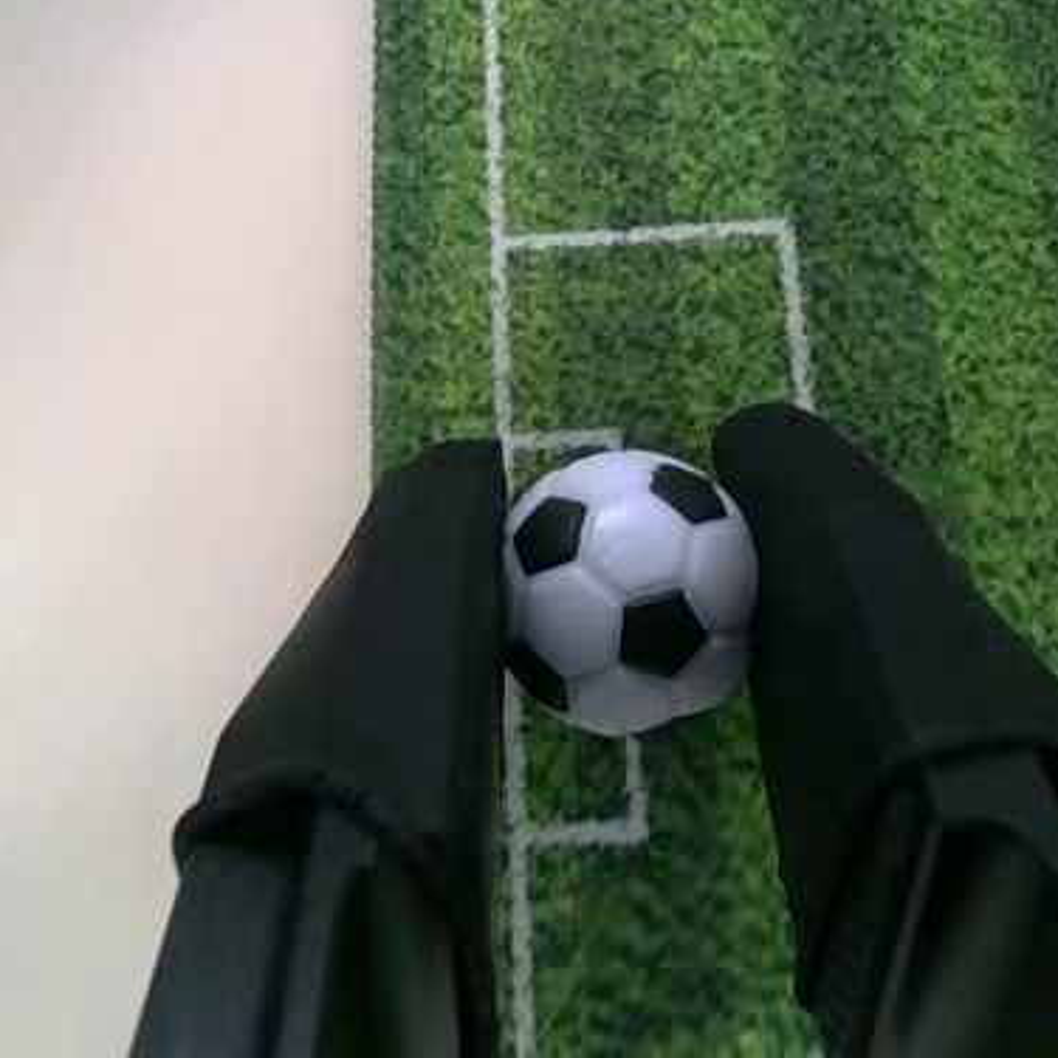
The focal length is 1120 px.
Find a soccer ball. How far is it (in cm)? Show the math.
Position in the image: (633, 588)
Edge pixels: (630, 450), (630, 737)
Size in pixels = 737 - 450 = 287 px
Physical size ≈ 2.2 cm
Depth = focal length × physical size / size in pixels = 1120 × 2.2 / 287 = 8.6 cm
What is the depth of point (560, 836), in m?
0.099
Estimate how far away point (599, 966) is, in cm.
9.6
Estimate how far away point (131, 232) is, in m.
0.129
